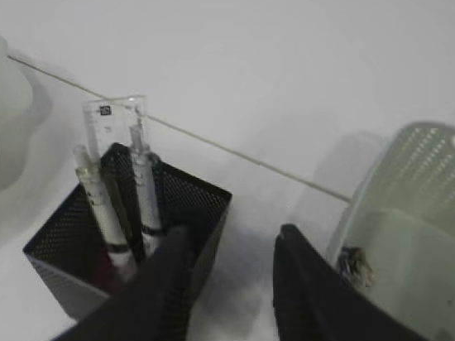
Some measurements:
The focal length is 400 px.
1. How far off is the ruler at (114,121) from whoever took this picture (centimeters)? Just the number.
20.7
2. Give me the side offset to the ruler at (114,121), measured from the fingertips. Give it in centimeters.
left: 5.7
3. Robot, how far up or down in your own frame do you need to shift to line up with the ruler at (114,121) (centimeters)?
up: 0.2
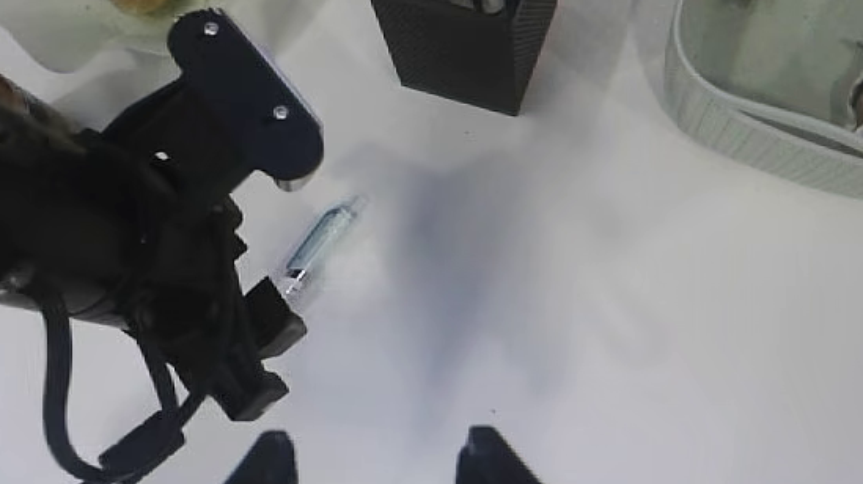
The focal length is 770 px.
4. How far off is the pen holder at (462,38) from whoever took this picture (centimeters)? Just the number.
36.5
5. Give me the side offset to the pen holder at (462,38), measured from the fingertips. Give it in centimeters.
right: 4.9
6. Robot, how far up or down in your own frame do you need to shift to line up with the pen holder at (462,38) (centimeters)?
up: 3.0
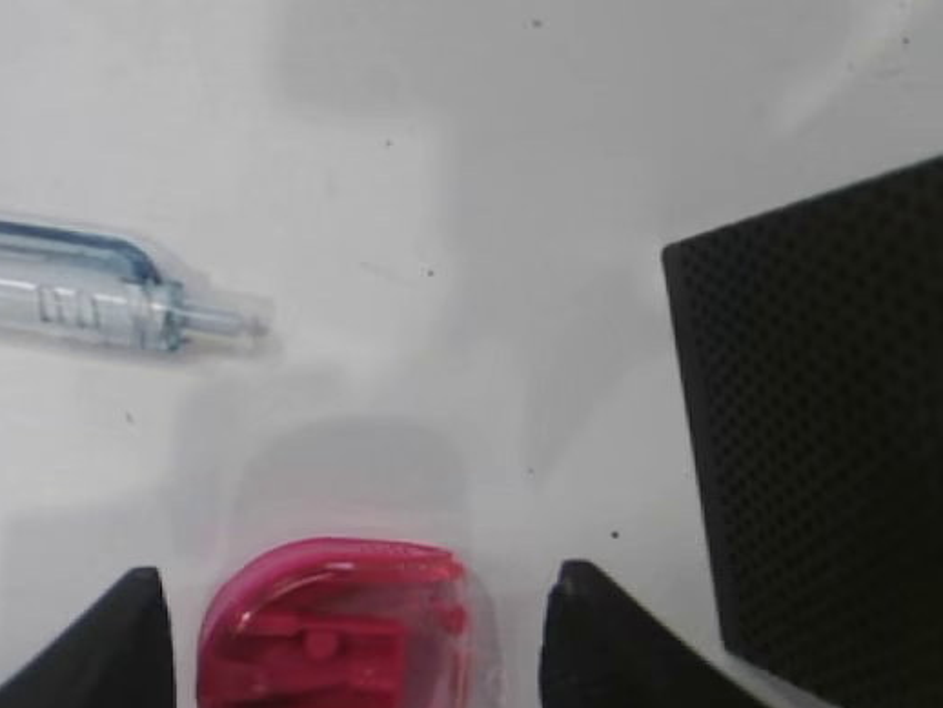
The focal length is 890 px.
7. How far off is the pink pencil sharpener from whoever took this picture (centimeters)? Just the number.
13.0
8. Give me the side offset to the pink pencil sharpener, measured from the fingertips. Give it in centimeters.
left: 0.3
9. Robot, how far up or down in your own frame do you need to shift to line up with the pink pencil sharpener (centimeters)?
down: 1.6
